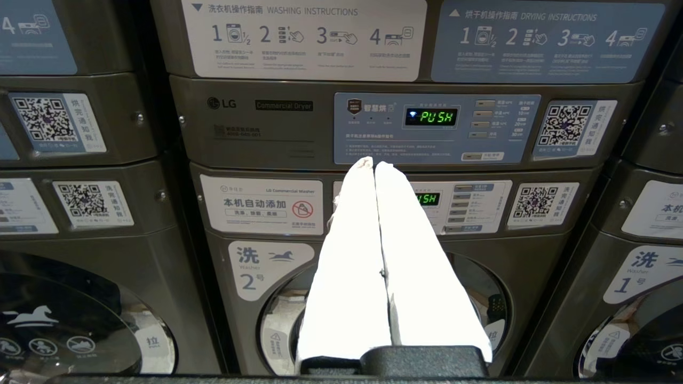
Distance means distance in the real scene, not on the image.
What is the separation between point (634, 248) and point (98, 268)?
3.107ft

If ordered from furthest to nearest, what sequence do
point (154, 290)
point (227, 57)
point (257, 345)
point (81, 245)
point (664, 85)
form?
point (257, 345)
point (154, 290)
point (81, 245)
point (664, 85)
point (227, 57)

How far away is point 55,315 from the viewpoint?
27.18 inches

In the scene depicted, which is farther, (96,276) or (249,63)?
(96,276)

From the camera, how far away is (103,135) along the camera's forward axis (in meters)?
0.491

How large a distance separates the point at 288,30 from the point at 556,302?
74.7 cm

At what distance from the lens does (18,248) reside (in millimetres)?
575

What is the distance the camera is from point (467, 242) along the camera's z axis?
0.601m

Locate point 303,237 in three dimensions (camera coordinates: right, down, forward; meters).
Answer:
(-0.064, 0.072, 0.582)

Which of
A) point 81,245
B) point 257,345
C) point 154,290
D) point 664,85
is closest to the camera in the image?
point 664,85

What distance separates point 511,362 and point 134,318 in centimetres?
88.0

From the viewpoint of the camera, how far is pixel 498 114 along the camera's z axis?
0.477 m

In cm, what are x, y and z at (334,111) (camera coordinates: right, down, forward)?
(-1.1, -11.1, 46.5)

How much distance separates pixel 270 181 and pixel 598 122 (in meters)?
0.486

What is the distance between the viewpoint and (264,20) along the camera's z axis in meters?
0.408

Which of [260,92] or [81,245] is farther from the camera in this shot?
[81,245]

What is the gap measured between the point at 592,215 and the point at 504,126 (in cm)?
30.2

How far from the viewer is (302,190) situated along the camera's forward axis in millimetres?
533

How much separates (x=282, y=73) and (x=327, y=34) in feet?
0.241

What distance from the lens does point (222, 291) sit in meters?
0.672

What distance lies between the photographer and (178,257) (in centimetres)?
63.9

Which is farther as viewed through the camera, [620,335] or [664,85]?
[620,335]

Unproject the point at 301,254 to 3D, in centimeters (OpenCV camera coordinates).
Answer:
(-7.1, 10.3, 60.2)
